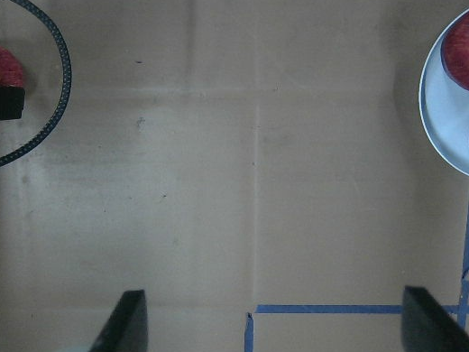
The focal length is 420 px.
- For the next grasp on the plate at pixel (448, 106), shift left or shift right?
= right
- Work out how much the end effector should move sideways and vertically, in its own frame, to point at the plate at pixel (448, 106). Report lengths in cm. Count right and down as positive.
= (19.5, -7.4)
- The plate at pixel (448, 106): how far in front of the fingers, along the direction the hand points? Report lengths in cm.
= 26.4
